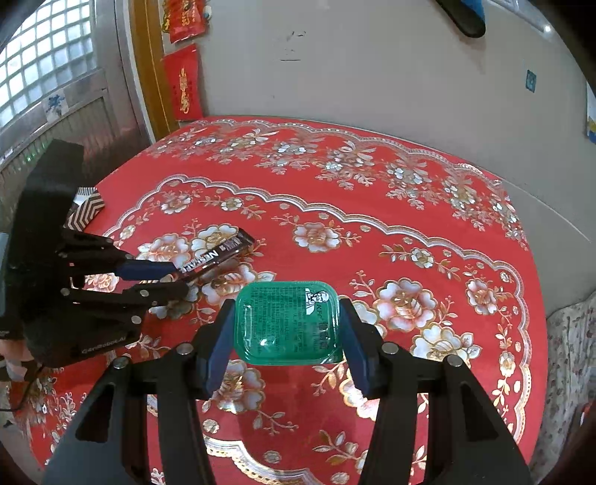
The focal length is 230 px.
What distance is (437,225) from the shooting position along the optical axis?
0.796 feet

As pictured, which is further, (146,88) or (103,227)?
(146,88)

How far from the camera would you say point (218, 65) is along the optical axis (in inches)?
18.60

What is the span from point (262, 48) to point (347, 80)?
0.22 meters

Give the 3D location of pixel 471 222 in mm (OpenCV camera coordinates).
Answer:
(260, -30, 243)

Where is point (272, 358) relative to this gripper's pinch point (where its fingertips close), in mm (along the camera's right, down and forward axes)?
(-7, 15, -34)

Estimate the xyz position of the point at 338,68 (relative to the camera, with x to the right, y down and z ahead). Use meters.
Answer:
(0.113, -0.383, 0.380)

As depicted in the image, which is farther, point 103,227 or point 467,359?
point 103,227

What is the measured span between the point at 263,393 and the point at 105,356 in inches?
6.20

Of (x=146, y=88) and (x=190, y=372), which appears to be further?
(x=146, y=88)

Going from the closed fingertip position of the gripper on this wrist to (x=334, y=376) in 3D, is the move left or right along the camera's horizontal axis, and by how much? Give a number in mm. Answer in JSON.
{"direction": "right", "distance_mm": 35}

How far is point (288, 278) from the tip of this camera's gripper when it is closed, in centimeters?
8.0

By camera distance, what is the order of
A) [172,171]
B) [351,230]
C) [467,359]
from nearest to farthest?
[467,359] → [351,230] → [172,171]

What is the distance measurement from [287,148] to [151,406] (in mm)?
415

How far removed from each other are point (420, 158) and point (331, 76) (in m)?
0.26

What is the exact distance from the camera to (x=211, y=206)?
0.28 meters

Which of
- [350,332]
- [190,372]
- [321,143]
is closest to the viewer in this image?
[190,372]

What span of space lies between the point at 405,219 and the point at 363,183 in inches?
3.35

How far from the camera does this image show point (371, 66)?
346 millimetres

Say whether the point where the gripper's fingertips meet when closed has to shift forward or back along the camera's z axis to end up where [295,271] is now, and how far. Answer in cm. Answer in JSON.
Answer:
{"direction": "forward", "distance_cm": 8.4}

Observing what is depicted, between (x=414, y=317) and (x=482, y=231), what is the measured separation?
0.629 feet

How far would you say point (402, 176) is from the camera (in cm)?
31.9

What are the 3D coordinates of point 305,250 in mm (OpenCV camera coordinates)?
(20, 6, 229)

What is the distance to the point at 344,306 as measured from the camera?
0.331ft

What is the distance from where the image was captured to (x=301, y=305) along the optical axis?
10.6 cm

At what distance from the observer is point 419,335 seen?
16.0 centimetres

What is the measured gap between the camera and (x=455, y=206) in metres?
0.27
